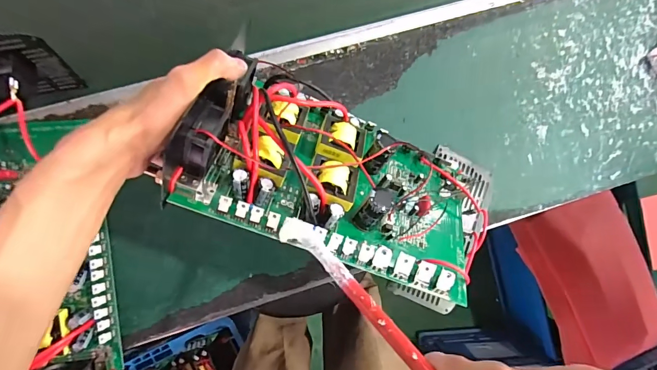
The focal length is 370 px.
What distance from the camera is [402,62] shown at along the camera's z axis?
0.45 meters

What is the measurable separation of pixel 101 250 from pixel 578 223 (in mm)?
1113

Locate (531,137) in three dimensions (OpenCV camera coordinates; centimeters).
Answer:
(26.2, -6.1, 48.1)

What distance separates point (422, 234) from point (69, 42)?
1.393ft

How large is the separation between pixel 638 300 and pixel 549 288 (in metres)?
0.27

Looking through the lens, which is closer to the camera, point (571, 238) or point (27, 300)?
point (27, 300)

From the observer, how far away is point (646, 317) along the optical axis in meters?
1.03

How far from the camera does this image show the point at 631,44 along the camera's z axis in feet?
1.56

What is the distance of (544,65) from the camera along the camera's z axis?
0.47m

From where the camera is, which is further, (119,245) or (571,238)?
(571,238)

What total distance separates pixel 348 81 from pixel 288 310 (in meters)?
0.54

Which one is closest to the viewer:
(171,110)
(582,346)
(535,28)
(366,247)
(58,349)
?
(171,110)

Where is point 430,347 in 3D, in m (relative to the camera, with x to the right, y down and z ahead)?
(0.334, 0.530, 1.218)

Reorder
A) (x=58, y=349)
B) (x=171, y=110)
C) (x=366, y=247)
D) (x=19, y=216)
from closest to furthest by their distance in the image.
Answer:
(x=19, y=216), (x=171, y=110), (x=366, y=247), (x=58, y=349)

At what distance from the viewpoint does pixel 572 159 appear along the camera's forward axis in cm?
49.2

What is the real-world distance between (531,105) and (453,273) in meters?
0.27

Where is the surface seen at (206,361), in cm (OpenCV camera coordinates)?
(-29.5, 42.4, 89.6)

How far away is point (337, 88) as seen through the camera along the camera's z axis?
44.1 centimetres

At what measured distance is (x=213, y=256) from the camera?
17.42 inches

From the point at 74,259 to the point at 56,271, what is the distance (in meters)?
0.01

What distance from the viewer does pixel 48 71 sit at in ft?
1.22

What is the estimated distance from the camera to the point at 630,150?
0.50 m

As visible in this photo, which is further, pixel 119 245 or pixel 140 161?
pixel 119 245
